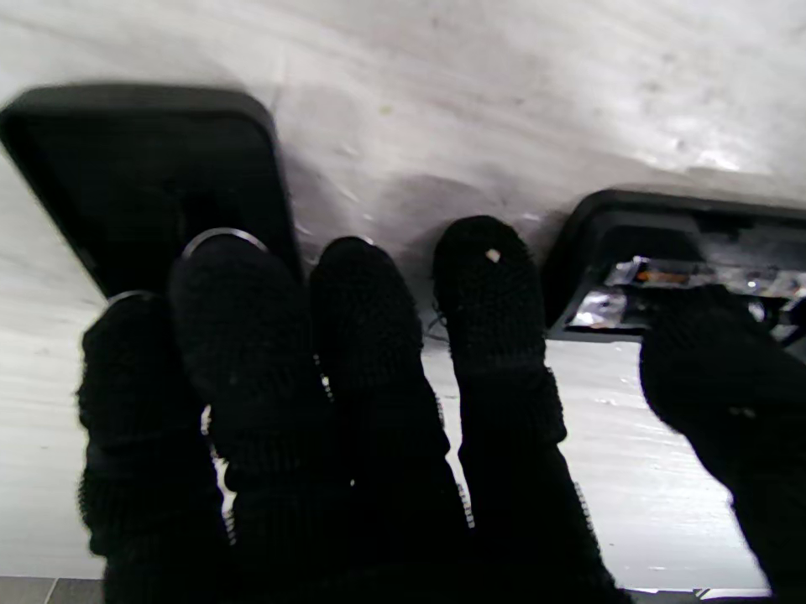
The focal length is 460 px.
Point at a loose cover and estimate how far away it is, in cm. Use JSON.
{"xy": [146, 168], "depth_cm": 6.3}
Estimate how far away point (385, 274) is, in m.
0.072
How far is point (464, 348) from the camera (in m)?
0.074
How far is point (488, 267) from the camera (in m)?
0.072
